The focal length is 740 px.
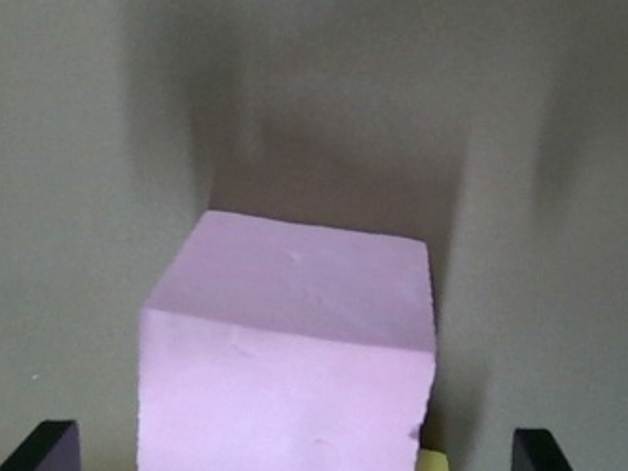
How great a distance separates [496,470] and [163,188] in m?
0.135

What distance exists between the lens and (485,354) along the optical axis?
0.219 m

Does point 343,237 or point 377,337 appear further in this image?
point 343,237

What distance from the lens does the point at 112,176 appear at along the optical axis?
0.693 ft

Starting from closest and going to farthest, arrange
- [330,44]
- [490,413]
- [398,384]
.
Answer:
[398,384] < [330,44] < [490,413]

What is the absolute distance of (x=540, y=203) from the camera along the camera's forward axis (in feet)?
0.655

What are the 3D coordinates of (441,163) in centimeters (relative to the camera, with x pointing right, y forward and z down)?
(3.5, 19.9, -2.0)

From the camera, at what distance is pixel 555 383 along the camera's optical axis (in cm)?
22.0

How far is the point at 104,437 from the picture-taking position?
24.6cm

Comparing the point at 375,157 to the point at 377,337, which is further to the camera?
the point at 375,157

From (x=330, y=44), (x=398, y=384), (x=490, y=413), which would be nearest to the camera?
(x=398, y=384)

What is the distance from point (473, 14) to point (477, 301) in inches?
3.21

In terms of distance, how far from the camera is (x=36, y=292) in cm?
22.8

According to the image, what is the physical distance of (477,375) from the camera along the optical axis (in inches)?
8.72

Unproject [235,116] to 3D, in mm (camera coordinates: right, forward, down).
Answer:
(-21, 201, -33)

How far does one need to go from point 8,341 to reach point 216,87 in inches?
4.24

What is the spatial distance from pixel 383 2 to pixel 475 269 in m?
0.079

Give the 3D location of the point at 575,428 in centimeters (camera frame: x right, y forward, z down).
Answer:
(8.0, 22.4, 5.9)

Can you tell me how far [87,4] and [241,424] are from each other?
116 mm

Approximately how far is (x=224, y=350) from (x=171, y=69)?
82 mm

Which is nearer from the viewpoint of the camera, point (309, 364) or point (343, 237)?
point (309, 364)

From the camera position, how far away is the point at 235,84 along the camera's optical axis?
0.197 m

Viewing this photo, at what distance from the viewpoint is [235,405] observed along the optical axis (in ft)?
0.534
